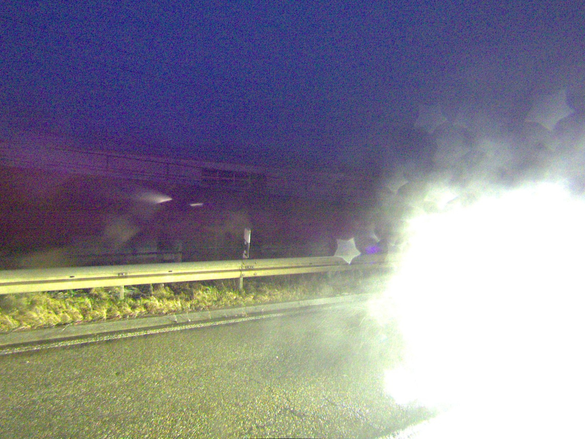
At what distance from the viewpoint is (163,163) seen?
2300cm

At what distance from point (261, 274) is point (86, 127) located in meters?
18.7

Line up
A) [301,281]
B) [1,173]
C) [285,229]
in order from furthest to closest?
[285,229] → [1,173] → [301,281]

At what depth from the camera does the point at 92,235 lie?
2122 centimetres

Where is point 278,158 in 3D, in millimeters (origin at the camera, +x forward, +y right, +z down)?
(26792, -1018, -4357)

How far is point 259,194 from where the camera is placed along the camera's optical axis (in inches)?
720

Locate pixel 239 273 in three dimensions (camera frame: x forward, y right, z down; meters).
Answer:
(6.24, -0.92, 0.91)

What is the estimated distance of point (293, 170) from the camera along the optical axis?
27.5 m

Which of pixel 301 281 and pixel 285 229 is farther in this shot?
pixel 285 229

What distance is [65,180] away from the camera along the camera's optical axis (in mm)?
14103

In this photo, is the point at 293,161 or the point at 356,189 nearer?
the point at 293,161

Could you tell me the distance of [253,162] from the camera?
26095 mm

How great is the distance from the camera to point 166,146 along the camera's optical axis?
2296cm

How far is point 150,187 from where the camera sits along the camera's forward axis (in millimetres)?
15676

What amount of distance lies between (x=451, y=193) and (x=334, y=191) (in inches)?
559

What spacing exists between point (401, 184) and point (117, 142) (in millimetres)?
23447

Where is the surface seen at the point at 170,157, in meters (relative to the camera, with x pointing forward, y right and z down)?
(23.19, -7.86, -3.82)

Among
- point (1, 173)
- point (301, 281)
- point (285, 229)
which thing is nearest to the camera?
point (301, 281)

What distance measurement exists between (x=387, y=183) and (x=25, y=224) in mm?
26519

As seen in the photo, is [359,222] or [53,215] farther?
[359,222]

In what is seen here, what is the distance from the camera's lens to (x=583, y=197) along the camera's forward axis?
26458mm

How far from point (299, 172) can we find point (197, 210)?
11023 mm

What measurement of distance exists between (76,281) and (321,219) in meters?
18.3
